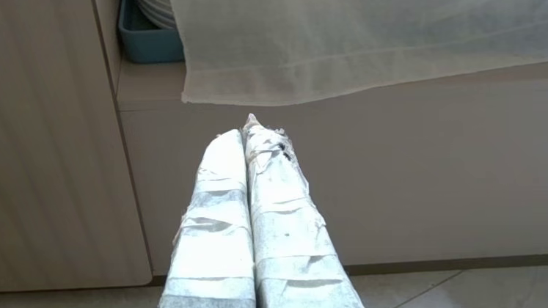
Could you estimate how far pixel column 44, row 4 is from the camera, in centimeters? 37.9 cm
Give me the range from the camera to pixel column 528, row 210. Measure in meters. 0.728 m
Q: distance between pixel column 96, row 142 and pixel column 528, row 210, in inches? 23.9 in
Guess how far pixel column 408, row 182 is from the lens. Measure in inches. 25.2 in
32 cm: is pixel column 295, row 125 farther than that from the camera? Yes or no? yes
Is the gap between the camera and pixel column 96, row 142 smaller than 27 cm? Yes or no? no
